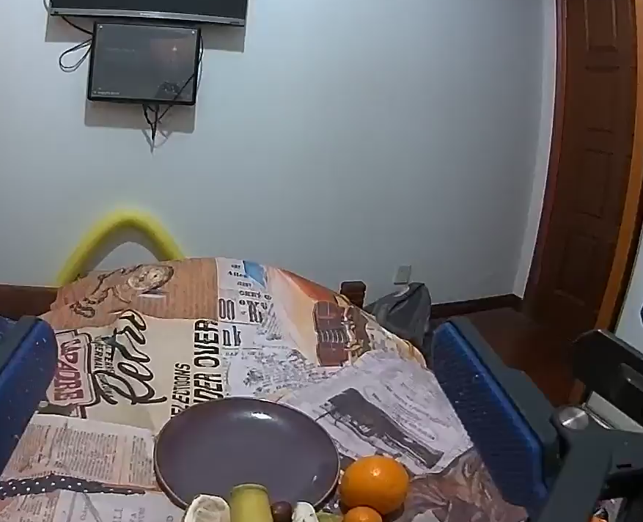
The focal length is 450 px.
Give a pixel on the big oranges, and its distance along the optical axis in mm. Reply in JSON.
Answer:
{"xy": [375, 484], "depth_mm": 389}

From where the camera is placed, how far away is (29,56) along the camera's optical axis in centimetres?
126.2

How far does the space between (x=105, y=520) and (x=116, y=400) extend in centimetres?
20.7

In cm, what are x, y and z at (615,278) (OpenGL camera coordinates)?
(98.6, -9.7, -127.5)

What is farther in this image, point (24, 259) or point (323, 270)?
point (323, 270)

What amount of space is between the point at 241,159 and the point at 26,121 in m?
0.851

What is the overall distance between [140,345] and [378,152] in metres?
1.482

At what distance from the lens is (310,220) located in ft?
6.229

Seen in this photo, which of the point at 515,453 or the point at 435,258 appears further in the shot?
the point at 435,258

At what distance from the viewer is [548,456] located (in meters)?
0.073

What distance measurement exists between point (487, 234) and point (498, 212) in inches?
5.15

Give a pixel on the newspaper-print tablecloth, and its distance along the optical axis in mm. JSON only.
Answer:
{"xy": [126, 372], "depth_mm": 611}

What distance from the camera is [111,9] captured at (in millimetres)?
1265

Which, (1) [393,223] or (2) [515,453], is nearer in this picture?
(2) [515,453]

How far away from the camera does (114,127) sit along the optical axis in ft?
4.832

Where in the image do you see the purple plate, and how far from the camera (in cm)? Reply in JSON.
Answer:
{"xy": [244, 441], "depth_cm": 48.2}

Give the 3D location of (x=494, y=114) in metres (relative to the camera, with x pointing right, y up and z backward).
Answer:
(0.913, 0.708, -2.116)

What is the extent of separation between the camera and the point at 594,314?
2.022 m

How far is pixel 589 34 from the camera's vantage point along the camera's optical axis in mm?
1851

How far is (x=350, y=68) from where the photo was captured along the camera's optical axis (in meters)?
1.751
